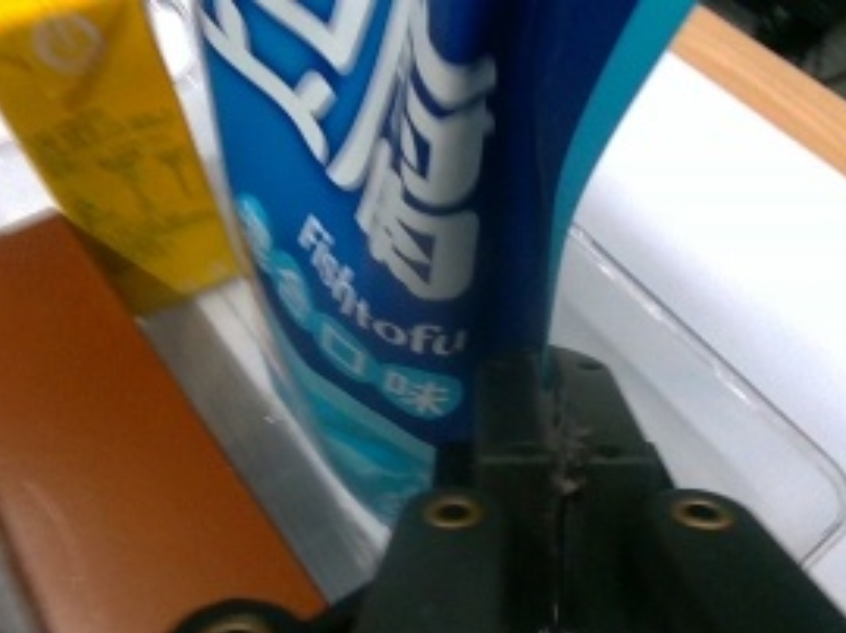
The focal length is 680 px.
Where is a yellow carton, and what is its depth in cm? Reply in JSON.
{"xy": [61, 54], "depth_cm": 15.8}
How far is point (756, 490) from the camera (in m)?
0.224
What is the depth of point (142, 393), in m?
0.161
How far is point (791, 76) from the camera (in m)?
0.375
